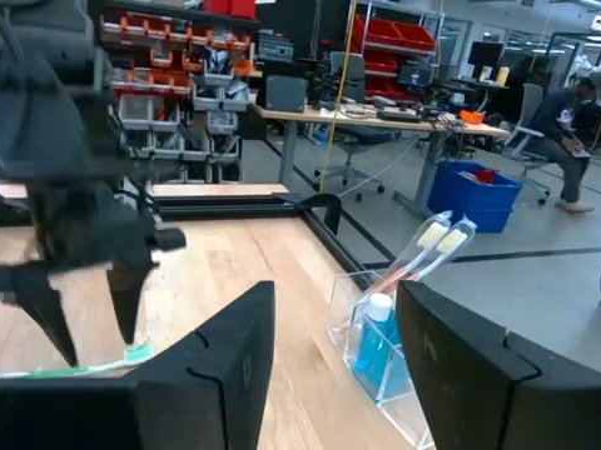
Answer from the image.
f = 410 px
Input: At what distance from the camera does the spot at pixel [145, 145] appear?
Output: I'd say 2.18 m.
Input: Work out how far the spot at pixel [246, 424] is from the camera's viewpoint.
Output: 0.07 m.
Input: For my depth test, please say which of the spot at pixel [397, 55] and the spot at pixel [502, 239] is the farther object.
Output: The spot at pixel [397, 55], I'd say.
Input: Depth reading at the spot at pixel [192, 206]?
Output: 0.76 m, roughly.
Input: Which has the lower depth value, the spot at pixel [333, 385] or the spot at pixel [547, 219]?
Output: The spot at pixel [333, 385], I think.
